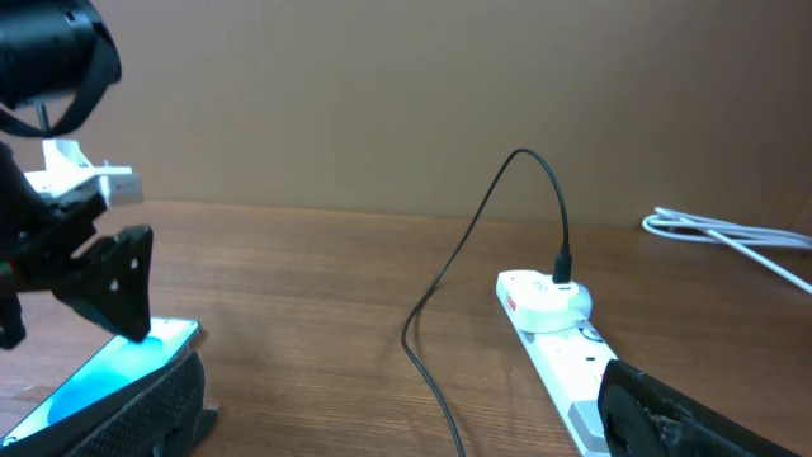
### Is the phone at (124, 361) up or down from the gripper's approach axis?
Move the gripper down.

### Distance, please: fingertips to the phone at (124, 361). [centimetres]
I estimate 34.0 centimetres.

